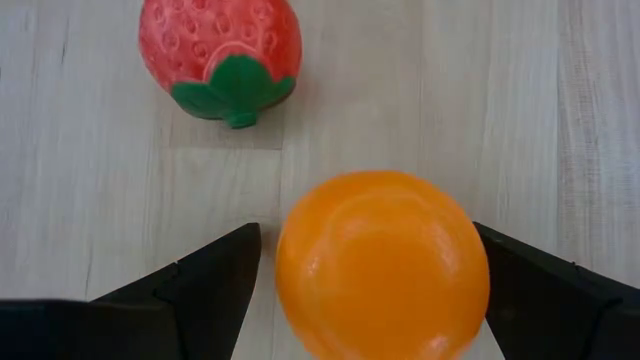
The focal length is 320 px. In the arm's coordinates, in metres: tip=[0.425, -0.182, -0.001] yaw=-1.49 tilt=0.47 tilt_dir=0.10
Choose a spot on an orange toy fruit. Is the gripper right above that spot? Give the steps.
Orange toy fruit: at (383, 268)
Where the gripper would land: (353, 239)
Gap right in the image: about 0.003 m
Gap up in the image: about -0.004 m
Image right, in the arm's axes = (cos(yaw), sin(yaw)) = (cos(-1.49), sin(-1.49)) = (0.081, -0.997)
Image up, in the arm's axes = (-sin(yaw), cos(yaw)) = (0.997, 0.081)
Move = gap right * image right + gap up * image up = 0.003 * (0.081, -0.997) + (-0.004) * (0.997, 0.081) = (-0.004, -0.003) m
Goal = tip + move = (0.425, -0.182) + (-0.004, -0.003) = (0.421, -0.185) m
Distance to move = sqrt((-0.004)^2 + (-0.003)^2) = 0.005 m
Lined up (within 0.02 m)? 0.005 < 0.02, so yes
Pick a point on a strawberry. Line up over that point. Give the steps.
Strawberry: at (221, 45)
Where the gripper would land: (353, 239)
Gap right in the image: about -0.032 m
Gap up in the image: about 0.046 m
Image right, in the arm's axes = (cos(yaw), sin(yaw)) = (cos(-1.49), sin(-1.49)) = (0.081, -0.997)
Image up, in the arm's axes = (-sin(yaw), cos(yaw)) = (0.997, 0.081)
Move = gap right * image right + gap up * image up = -0.032 * (0.081, -0.997) + 0.046 * (0.997, 0.081) = (0.043, 0.036) m
Goal = tip + move = (0.425, -0.182) + (0.043, 0.036) = (0.468, -0.146) m
Distance to move = sqrt(0.043^2 + 0.036^2) = 0.056 m
Lined up to begin with (within 0.02 m)? 0.056 >= 0.02, so no
